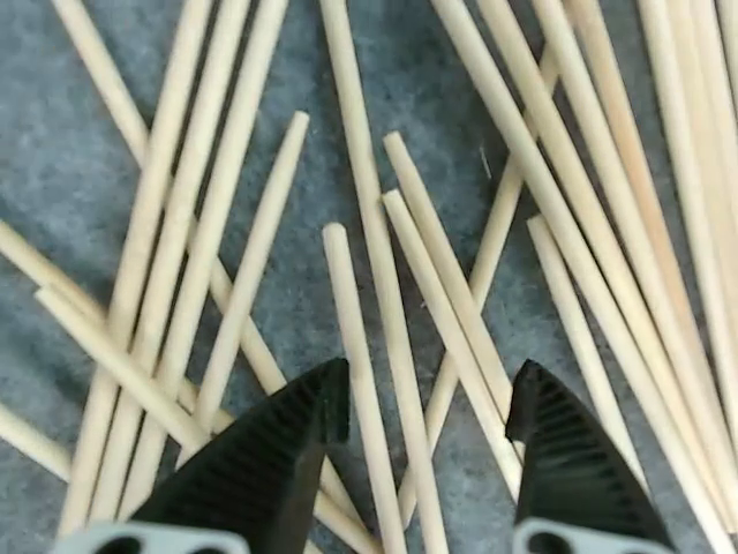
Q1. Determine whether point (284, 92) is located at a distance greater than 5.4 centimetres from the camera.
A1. Yes

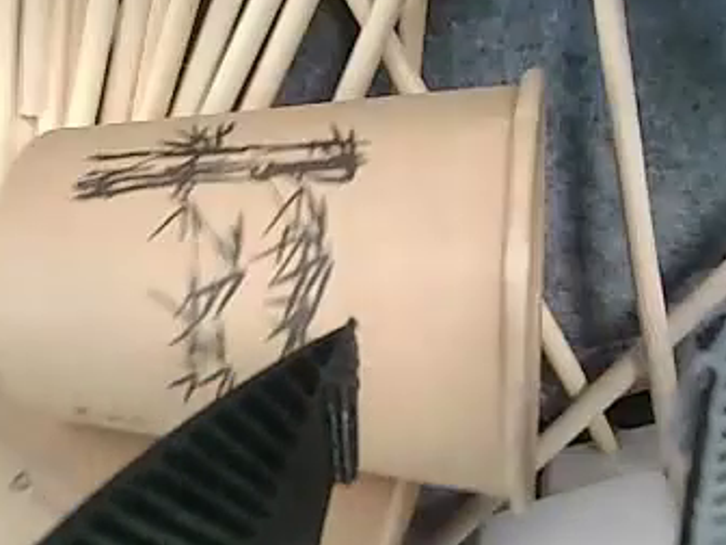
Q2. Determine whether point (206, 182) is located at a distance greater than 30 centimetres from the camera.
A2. No

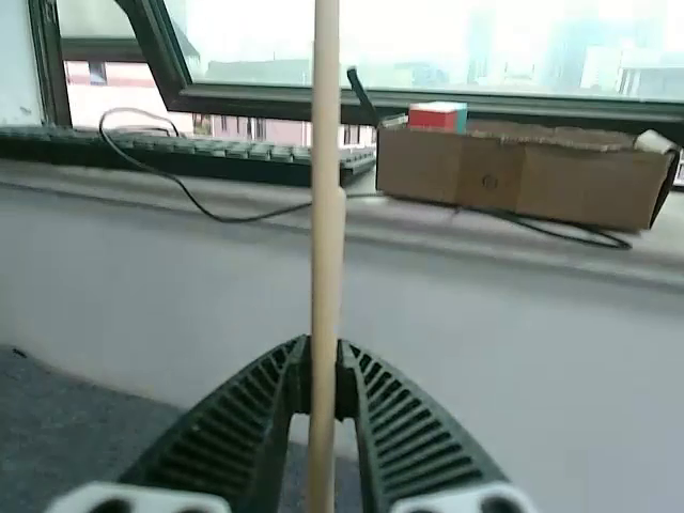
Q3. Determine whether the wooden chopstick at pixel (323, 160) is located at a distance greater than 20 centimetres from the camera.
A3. No

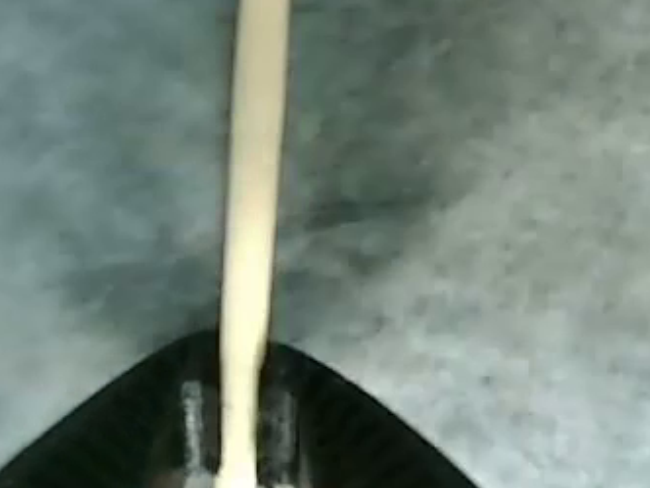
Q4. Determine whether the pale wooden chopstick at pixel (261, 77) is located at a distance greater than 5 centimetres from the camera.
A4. Yes

